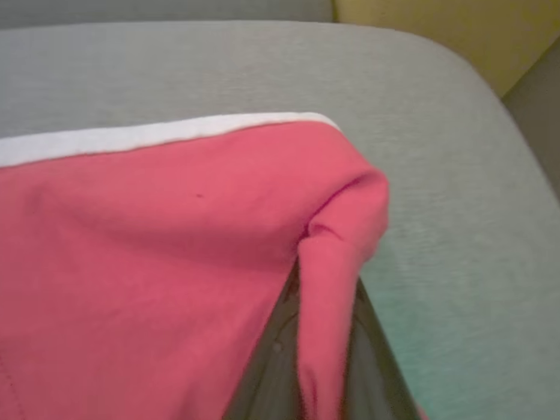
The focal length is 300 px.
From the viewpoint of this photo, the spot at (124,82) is 205 mm away.
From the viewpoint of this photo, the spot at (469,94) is 230 mm away.
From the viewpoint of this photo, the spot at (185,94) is 201 mm away.
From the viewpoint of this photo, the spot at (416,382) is 126 mm away.
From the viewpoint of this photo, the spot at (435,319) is 139 mm away.
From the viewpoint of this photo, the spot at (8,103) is 192 mm away.
